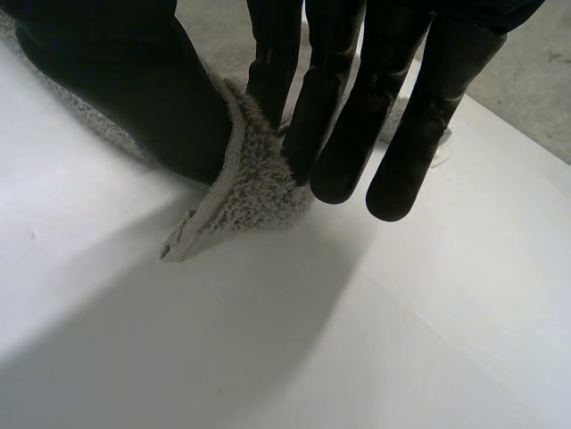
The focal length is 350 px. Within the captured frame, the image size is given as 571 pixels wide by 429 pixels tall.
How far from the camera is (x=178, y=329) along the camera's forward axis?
0.430ft

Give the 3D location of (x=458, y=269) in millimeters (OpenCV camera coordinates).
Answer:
(115, 38, 228)

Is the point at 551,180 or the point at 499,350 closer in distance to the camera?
the point at 499,350

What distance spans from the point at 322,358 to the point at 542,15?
617 millimetres

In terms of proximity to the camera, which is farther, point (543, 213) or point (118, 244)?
point (543, 213)

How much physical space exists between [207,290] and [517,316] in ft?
0.66

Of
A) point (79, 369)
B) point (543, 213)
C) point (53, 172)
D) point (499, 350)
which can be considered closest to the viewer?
point (79, 369)

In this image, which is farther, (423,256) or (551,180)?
(551,180)

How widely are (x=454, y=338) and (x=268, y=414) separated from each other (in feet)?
0.38

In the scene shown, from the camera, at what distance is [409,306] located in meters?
0.19

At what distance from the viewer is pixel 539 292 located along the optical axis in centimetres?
25.0

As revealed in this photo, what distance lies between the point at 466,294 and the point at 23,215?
0.759ft

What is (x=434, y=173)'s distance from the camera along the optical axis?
0.31 metres

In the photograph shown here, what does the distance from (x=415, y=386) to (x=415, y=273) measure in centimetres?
6.7

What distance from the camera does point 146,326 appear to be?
0.13 meters

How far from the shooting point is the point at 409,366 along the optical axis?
0.538 ft

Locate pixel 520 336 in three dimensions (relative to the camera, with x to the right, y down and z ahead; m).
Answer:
(0.144, 0.076, 0.211)

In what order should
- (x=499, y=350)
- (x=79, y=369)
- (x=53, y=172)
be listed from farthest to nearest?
1. (x=499, y=350)
2. (x=53, y=172)
3. (x=79, y=369)

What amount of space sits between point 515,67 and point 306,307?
594 millimetres

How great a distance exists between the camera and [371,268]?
19.3cm

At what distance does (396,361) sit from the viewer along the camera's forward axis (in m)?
0.16

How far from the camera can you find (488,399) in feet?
0.57

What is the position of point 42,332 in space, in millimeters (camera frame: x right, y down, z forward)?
(-78, 40, 114)
